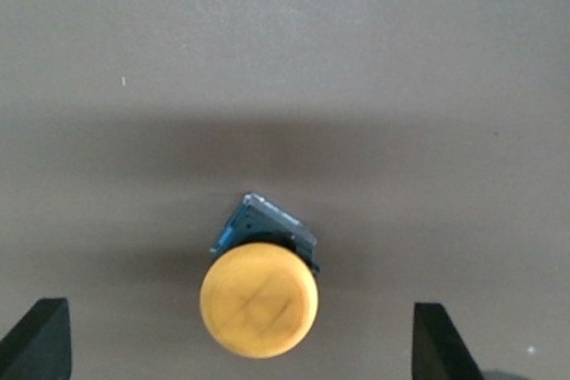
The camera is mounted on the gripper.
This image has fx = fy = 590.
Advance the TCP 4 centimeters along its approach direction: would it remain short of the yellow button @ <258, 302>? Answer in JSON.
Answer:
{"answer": false}
